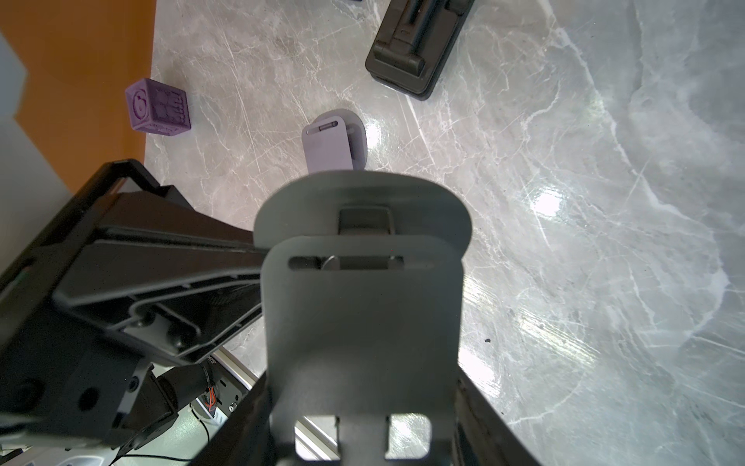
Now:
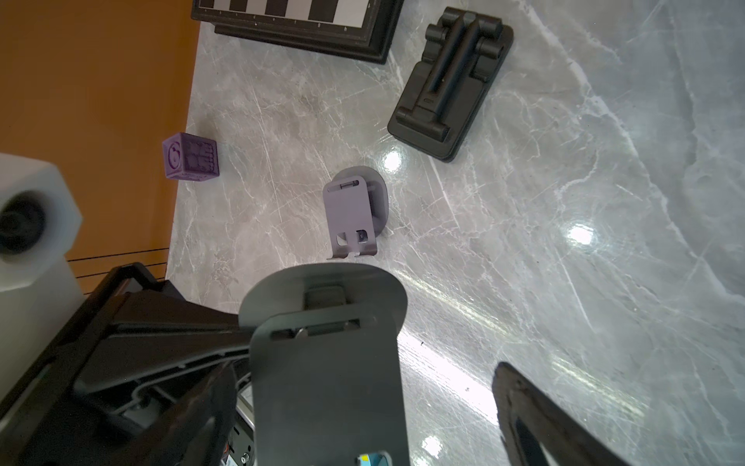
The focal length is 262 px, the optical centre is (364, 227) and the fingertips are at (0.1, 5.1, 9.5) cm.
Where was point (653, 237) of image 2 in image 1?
[603, 159]
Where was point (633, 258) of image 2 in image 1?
[586, 180]
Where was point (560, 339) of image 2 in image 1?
[522, 260]
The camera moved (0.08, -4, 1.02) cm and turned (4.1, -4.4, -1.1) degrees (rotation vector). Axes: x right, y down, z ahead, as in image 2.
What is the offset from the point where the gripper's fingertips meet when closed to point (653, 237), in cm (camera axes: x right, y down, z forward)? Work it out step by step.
Match in image 1: (603, 159)
Lens distortion: small, but non-square pixels can throw off triangulation
Depth by eye ≈ 19.2 cm
Right of the camera = (x - centre x) × depth / focal length = (653 - 364) × 19.2 / 262 = 21.2 cm
Down from the camera = (y - centre y) × depth / focal length = (237 - 227) × 19.2 / 262 = 0.7 cm
Offset = (right, down, depth) - fingertips = (21.2, 0.7, 19.2) - (0.1, 5.1, 9.5) = (21.1, -4.4, 9.7) cm
Between the fingers? no
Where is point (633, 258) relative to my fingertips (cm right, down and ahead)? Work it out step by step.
Match in image 1: (586, 180)
Lens distortion: small, but non-square pixels can throw off triangulation
Depth by eye ≈ 19.7 cm
Right of the camera ≈ 20.4 cm
Down from the camera ≈ 2.2 cm
Offset = (right, down, depth) - fingertips = (20.4, 2.2, 19.7) - (0.1, 5.1, 9.5) = (20.3, -2.9, 10.2) cm
Between the fingers? no
